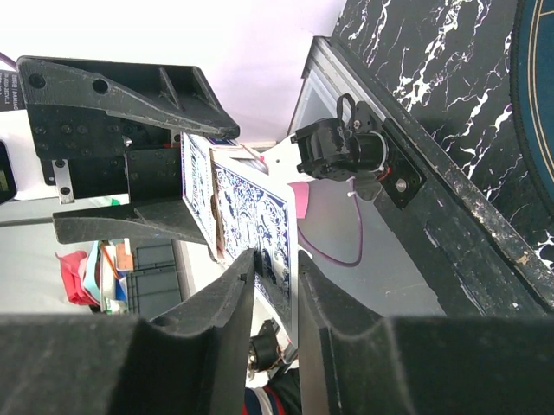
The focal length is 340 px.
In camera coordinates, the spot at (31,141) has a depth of 21.7 centimetres.
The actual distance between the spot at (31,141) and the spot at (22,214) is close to 337.4 centimetres.
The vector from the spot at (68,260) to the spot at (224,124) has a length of 280.6 centimetres.
